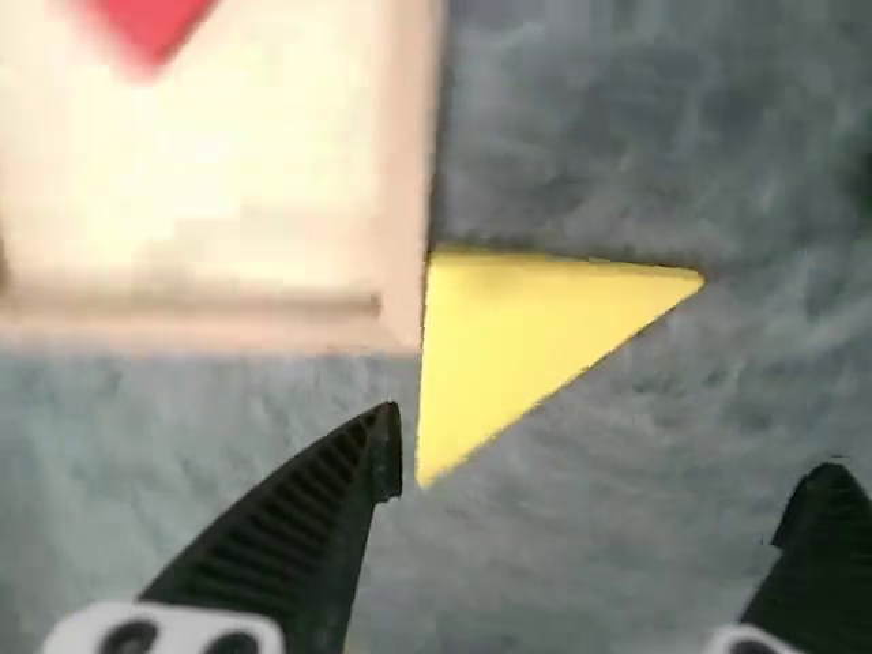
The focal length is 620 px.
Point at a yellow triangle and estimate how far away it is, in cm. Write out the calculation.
Location: (515, 323)
Edges: (469, 254), (562, 383)
Size in the image = √((562 − 469)² + (383 − 254)²) = 159 px
Physical size ≈ 4.4 cm
Depth = focal length × physical size ÷ size in the image = 620 × 4.4 ÷ 159 = 17.2 cm
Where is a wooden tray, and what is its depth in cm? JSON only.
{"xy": [222, 200], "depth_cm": 15.6}
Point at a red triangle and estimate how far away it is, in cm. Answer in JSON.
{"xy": [156, 27], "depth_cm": 13.8}
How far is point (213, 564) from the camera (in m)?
0.084
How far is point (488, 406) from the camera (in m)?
0.174
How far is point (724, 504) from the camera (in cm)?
19.2
